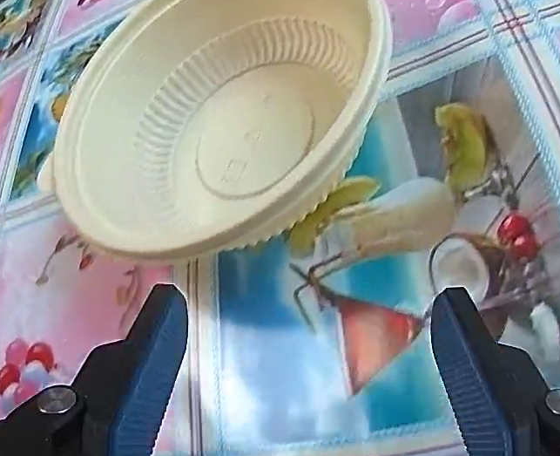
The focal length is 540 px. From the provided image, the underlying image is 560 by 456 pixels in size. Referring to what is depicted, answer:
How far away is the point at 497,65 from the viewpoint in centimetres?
18.2

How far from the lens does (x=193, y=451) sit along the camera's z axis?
17.9 cm

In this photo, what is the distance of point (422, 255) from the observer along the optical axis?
0.564ft

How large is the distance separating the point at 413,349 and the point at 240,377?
61 mm

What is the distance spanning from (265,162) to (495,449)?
0.160 metres

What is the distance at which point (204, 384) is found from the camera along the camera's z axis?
18.8cm

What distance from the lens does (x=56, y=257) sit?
25.2 cm

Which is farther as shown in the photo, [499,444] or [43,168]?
[43,168]

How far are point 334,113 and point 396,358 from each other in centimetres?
10.0

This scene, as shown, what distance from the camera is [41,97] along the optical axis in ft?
1.084

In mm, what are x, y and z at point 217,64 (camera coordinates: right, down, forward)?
(-30, -77, 245)

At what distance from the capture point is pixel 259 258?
20.0 cm

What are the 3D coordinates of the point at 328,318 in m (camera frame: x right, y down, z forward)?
(0.016, 0.030, 0.178)

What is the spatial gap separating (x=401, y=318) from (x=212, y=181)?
101 millimetres

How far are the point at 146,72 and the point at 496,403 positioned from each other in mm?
211

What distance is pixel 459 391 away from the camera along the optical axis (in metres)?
0.095

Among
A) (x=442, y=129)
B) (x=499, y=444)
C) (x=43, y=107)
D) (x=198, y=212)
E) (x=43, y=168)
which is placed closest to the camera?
(x=499, y=444)

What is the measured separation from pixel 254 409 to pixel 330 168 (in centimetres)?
8.6

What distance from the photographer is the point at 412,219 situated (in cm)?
17.9

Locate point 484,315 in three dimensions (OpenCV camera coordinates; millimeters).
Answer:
(62, 28, 154)

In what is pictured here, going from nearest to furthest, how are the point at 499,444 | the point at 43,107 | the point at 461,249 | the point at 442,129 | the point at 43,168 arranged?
the point at 499,444
the point at 461,249
the point at 442,129
the point at 43,168
the point at 43,107

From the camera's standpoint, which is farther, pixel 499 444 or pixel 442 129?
pixel 442 129

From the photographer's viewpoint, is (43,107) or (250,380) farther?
(43,107)
